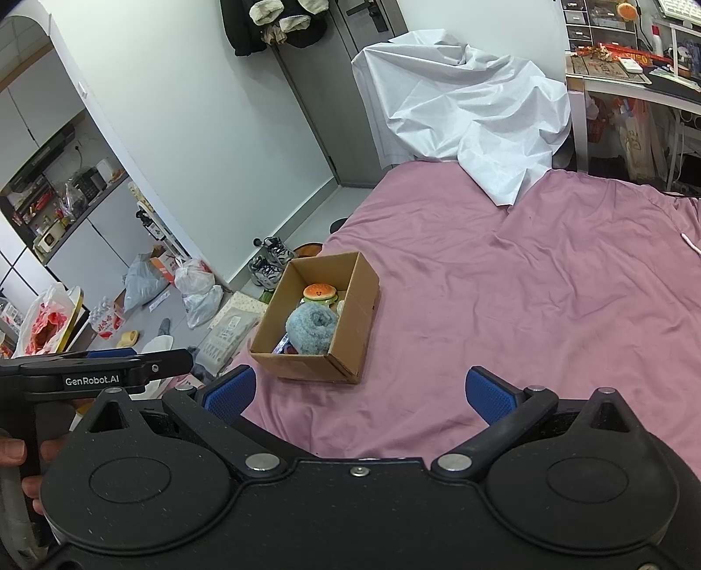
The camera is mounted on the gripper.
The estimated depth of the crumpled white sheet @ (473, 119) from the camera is 79 cm.
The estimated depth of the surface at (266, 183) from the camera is 159 cm.
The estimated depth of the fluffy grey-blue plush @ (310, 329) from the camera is 46 cm.
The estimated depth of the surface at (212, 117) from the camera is 126 cm.
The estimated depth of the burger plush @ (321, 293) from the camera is 60 cm.
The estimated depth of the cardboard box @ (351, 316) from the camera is 48 cm.
